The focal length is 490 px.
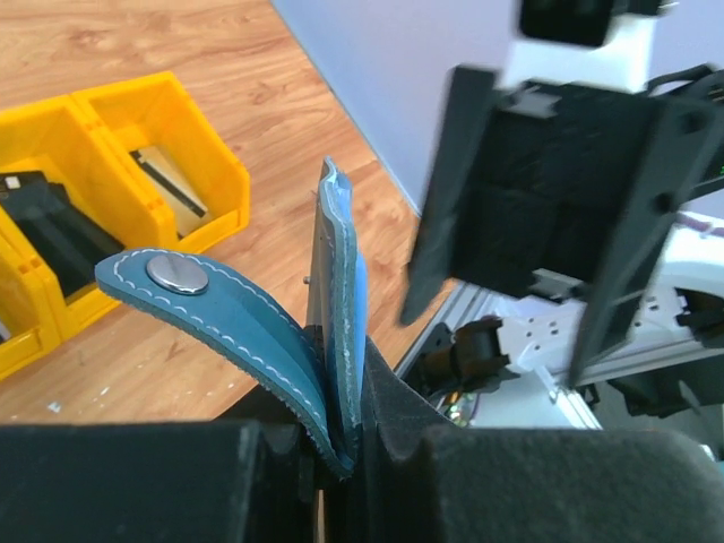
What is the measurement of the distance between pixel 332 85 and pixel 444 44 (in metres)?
0.23

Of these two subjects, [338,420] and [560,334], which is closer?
[338,420]

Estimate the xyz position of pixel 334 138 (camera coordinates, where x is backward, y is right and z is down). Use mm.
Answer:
(-795, -46, -216)

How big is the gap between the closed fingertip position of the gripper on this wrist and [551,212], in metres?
0.12

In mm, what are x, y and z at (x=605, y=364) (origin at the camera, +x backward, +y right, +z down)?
(-902, 445, 171)

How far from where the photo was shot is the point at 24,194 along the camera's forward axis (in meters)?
0.43

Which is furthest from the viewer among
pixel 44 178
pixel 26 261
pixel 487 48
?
pixel 487 48

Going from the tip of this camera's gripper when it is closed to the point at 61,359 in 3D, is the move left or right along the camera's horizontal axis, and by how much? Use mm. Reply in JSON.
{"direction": "left", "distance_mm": 255}

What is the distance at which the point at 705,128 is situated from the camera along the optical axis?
18.0 cm

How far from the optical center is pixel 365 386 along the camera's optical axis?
94 millimetres

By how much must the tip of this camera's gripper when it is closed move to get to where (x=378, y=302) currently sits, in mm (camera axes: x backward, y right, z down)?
(-565, 29, 25)

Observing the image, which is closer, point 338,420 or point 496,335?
point 338,420

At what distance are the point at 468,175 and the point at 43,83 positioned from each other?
0.50m

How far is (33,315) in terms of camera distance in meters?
0.36

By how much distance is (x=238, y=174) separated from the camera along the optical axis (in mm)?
525

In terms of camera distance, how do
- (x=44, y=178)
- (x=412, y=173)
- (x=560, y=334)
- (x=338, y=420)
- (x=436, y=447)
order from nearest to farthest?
(x=436, y=447), (x=338, y=420), (x=44, y=178), (x=560, y=334), (x=412, y=173)

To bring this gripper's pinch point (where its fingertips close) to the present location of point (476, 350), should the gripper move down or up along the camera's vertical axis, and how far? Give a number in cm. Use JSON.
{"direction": "down", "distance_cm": 8.0}

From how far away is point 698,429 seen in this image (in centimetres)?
387.3

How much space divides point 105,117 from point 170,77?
7.9cm

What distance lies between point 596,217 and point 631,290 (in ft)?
0.14

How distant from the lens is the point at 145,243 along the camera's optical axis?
45.5 centimetres

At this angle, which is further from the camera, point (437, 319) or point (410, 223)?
point (410, 223)

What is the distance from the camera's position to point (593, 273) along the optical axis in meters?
0.22

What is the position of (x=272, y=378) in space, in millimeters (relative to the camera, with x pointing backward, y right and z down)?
(-79, -15, 17)

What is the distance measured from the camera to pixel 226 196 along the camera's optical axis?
54.5 centimetres

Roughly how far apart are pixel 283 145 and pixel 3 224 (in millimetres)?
415

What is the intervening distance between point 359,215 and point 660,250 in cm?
59.1
